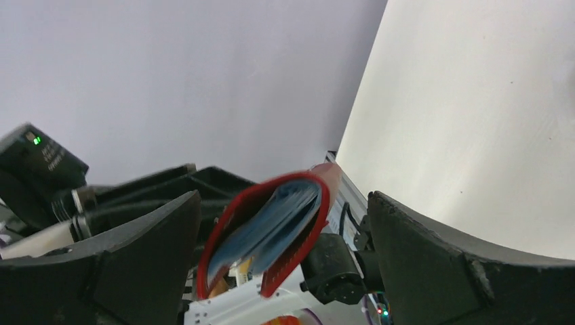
**Question:** Of pixel (377, 17) and pixel (125, 39), which lies nearer to the camera? Return JSON.
**Answer:** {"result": "pixel (125, 39)"}

**Question:** Of pixel (489, 258) and pixel (109, 212), which lies nearer to the camera? Return JSON.
**Answer:** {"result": "pixel (489, 258)"}

**Question:** Of pixel (157, 221) and pixel (279, 44), which lies nearer to the camera? Return JSON.
**Answer:** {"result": "pixel (157, 221)"}

